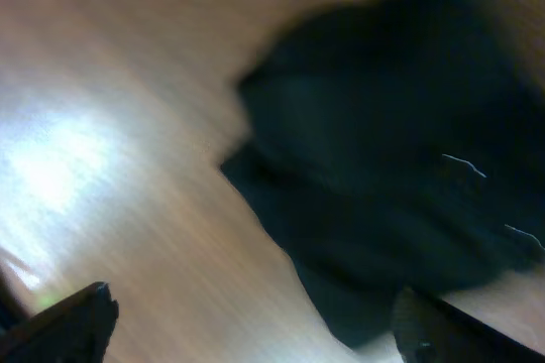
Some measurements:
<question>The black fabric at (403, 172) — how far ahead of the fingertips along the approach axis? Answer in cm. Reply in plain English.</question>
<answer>Moving straight along its axis, the tool tip reaches the level of the black fabric at (403, 172) after 15.5 centimetres.</answer>
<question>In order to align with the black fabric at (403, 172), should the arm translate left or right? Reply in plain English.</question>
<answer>With the gripper as reference, the black fabric at (403, 172) sits to the right.</answer>
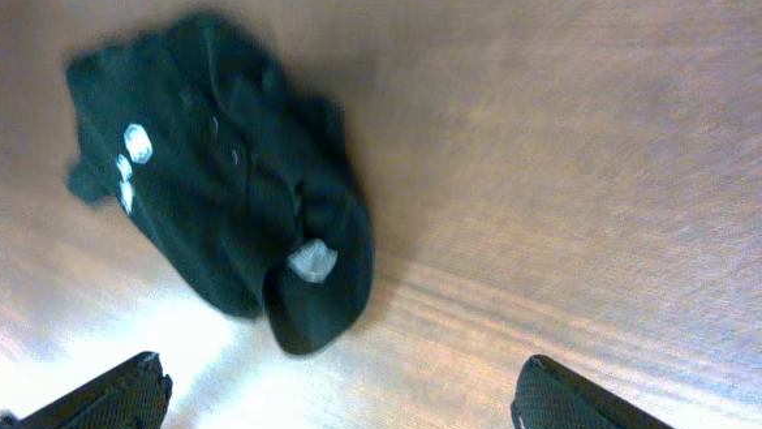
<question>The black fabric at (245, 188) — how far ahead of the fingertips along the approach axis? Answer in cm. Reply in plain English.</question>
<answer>Moving straight along its axis, the tool tip reaches the level of the black fabric at (245, 188) after 24.6 centimetres.</answer>
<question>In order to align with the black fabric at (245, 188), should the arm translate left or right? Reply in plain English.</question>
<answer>With the gripper as reference, the black fabric at (245, 188) sits to the left.</answer>
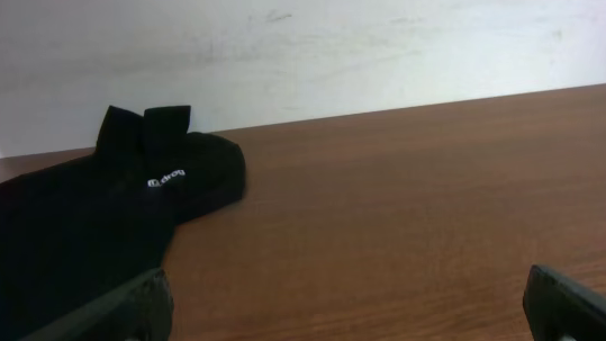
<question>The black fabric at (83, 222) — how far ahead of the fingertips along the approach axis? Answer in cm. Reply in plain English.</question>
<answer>Moving straight along its axis, the tool tip reaches the level of the black fabric at (83, 222) after 26.1 centimetres.</answer>
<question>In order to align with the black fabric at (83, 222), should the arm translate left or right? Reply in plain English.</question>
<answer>With the gripper as reference, the black fabric at (83, 222) sits to the left.</answer>
